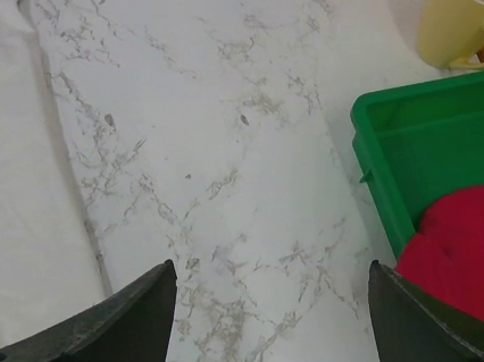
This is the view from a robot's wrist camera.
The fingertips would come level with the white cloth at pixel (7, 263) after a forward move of 5.0 in.
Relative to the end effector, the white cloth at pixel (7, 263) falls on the left.
